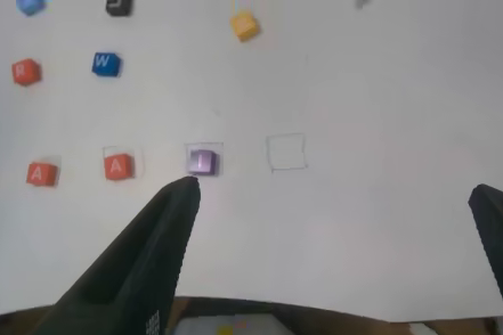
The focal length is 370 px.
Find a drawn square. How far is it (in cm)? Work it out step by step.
Position in the image: (286, 144)
Endpoints: (267, 153), (304, 150)
Size in the image = √((304 − 267)² + (153 − 150)²) = 37 px
Real size ≈ 4.9 cm
Distance from the camera = focal length × real size / size in the image = 370 × 4.9 / 37 = 49.0 cm
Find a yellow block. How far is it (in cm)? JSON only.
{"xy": [245, 26], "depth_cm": 49.9}
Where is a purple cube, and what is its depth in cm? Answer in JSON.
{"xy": [202, 158], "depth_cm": 48.7}
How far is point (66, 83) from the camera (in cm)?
54.0
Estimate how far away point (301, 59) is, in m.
0.500
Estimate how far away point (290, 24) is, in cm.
51.0
